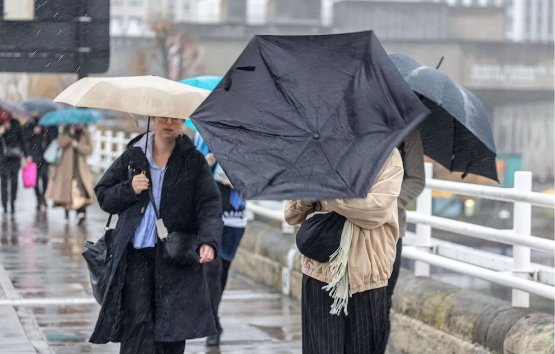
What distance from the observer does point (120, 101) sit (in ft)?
34.3

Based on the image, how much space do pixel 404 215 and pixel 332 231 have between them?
2.55 m

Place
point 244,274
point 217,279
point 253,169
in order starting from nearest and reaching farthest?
point 253,169 → point 217,279 → point 244,274

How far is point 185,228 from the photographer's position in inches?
413

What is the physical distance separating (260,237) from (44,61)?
22.1ft

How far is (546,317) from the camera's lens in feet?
35.9

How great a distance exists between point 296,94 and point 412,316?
5382 millimetres

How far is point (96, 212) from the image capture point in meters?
34.1

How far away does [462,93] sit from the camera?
10.9 metres

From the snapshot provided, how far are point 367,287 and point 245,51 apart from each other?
122 centimetres

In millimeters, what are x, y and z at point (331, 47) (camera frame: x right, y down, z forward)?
(242, -575, 8305)

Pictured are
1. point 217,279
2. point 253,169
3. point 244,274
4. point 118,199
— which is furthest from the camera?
point 244,274

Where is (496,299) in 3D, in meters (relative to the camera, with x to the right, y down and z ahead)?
(1.44, 0.81, 12.30)

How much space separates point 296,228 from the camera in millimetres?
19109

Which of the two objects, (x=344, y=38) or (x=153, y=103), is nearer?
(x=344, y=38)

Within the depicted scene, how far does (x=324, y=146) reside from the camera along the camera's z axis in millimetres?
7965

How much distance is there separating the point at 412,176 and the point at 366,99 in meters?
2.81

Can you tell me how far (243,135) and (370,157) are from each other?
1.95ft

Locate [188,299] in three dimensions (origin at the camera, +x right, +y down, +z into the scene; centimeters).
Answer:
(-49, 68, 1029)

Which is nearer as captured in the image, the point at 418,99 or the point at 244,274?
the point at 418,99

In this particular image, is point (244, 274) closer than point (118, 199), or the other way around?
point (118, 199)

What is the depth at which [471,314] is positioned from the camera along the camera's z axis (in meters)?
12.0

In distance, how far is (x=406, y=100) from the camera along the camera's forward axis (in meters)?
8.14
